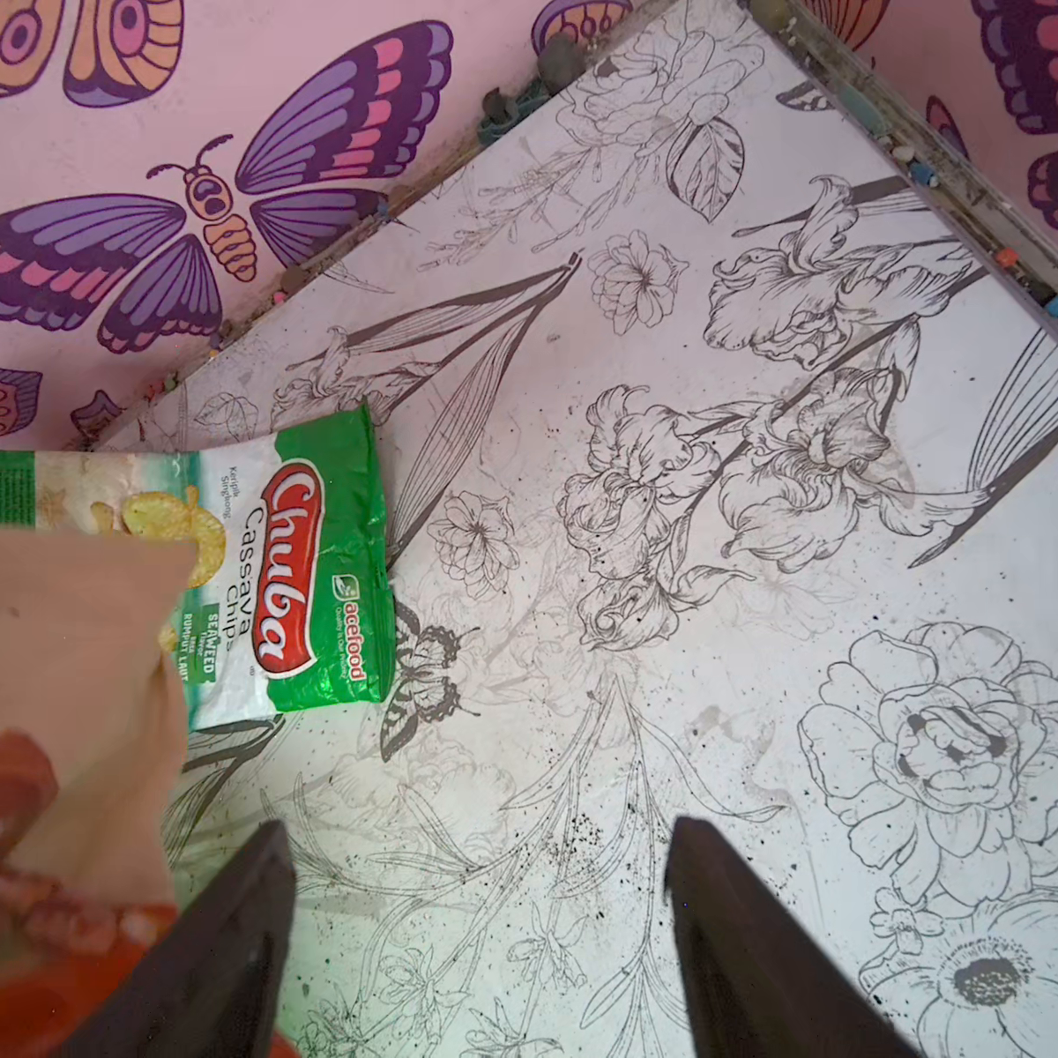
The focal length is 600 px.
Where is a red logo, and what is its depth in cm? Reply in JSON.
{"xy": [284, 655], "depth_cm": 37.1}
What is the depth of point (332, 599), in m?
0.365
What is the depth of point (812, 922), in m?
0.264
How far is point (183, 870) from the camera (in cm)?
39.0
